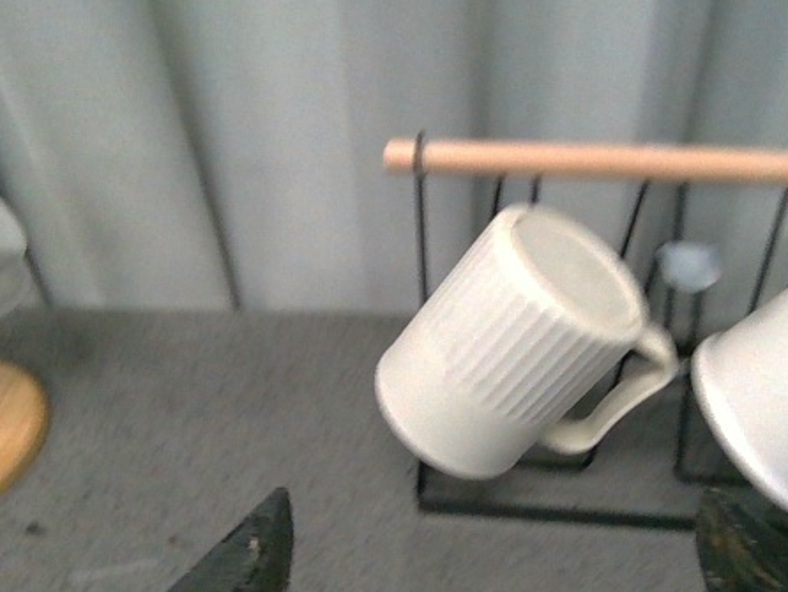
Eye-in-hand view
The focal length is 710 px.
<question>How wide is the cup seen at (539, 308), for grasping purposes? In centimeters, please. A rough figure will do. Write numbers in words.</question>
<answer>twelve centimetres</answer>
